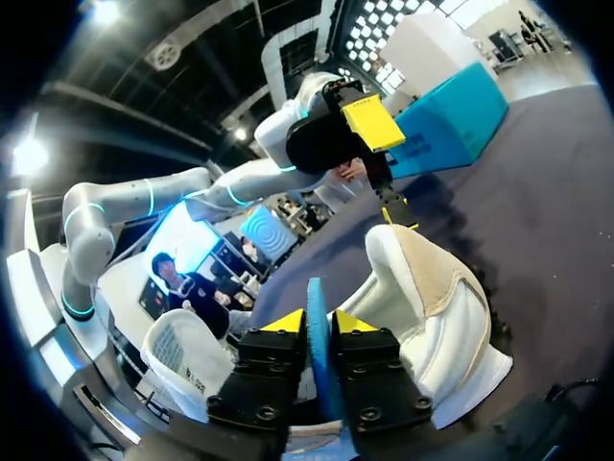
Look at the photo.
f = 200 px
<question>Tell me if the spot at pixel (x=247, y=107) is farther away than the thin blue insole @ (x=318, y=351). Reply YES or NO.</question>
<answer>YES</answer>
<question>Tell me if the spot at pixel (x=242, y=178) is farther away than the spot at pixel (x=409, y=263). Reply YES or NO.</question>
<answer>YES</answer>
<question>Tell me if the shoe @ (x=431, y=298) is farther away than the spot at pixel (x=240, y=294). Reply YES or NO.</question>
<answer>NO</answer>
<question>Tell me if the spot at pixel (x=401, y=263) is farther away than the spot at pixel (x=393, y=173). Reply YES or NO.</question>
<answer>NO</answer>
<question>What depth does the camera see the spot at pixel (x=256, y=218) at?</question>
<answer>around 125.3 inches</answer>
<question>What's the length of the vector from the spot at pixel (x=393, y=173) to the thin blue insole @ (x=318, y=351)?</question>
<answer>around 22.0 inches</answer>
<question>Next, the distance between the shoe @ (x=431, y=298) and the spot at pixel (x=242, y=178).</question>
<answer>around 17.8 inches</answer>
